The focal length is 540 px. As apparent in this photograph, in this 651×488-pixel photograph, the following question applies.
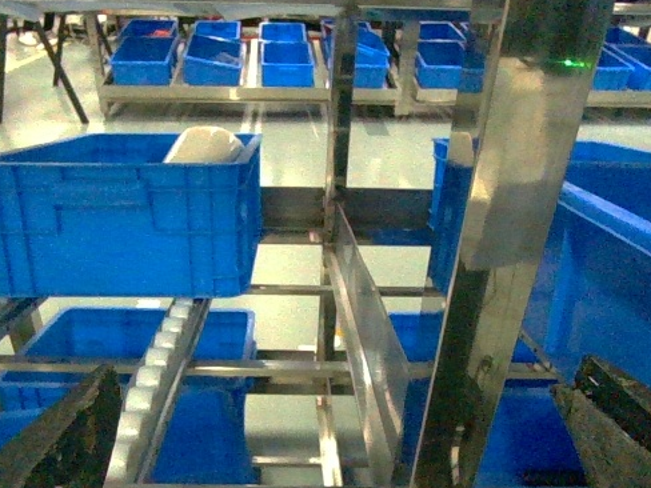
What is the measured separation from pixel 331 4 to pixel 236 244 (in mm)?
324

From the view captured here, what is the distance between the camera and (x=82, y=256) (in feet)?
2.01

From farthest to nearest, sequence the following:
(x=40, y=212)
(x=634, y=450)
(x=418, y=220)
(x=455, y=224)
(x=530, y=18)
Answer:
(x=418, y=220) > (x=40, y=212) > (x=455, y=224) > (x=530, y=18) > (x=634, y=450)

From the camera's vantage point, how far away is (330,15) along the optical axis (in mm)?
814

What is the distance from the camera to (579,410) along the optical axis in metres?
0.10

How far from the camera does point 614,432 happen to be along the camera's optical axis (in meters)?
0.09

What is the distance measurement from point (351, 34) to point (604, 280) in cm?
63.9

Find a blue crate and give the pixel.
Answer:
(115, 216)

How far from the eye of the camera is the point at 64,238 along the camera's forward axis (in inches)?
23.80

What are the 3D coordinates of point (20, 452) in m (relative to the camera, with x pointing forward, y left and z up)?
(0.072, 0.042, -0.029)

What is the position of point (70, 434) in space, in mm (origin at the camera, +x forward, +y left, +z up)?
(77, 38, -28)

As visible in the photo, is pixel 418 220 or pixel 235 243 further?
pixel 418 220

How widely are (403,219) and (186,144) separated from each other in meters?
0.42

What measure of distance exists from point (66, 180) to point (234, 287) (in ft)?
0.74

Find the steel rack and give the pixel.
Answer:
(502,170)

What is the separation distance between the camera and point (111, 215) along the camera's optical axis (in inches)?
23.64

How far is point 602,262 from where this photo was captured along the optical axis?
1.400 feet

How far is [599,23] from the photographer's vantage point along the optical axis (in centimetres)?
19.3

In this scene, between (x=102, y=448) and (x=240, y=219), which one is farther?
(x=240, y=219)
